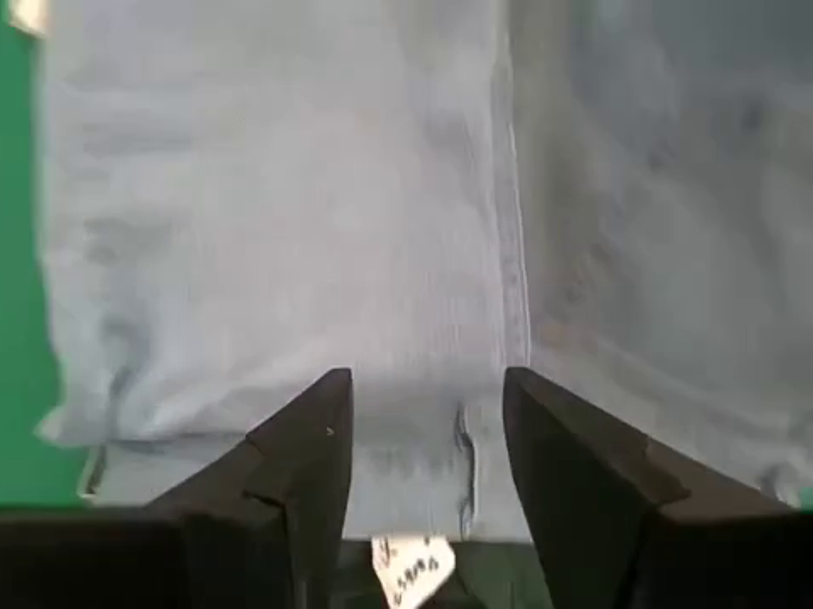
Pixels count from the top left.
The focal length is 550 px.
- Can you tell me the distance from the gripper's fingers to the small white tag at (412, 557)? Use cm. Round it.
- 16 cm
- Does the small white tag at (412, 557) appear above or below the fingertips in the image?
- below
